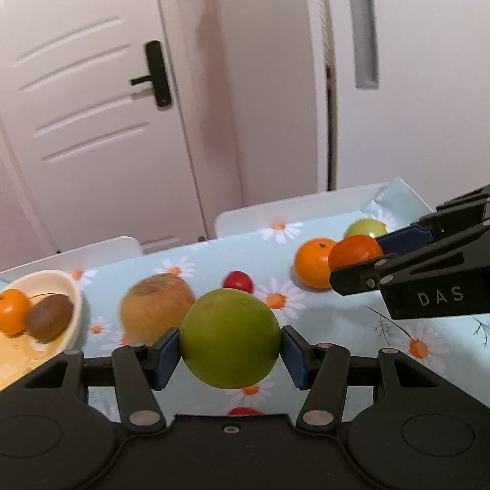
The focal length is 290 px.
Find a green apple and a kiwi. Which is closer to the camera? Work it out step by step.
Green apple: at (230, 341), depth ≈ 12.1 cm
Kiwi: at (48, 318), depth ≈ 27.7 cm
Comparison: 12.1 < 27.7
Closer: green apple
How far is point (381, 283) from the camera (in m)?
0.108
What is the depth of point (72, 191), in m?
1.153
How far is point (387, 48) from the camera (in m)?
0.319
